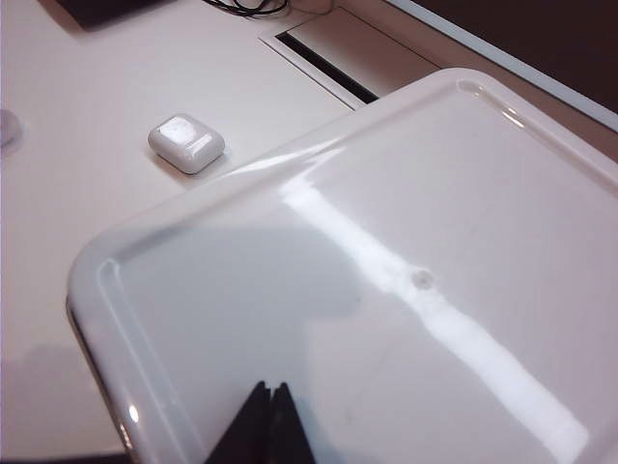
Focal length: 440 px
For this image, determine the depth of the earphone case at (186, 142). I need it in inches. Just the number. 13.7
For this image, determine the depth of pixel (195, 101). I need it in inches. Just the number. 15.9
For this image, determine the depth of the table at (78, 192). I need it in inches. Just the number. 13.5
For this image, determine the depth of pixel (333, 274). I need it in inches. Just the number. 4.9
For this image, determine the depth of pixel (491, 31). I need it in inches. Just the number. 16.1
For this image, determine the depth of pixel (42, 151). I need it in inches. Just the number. 14.5
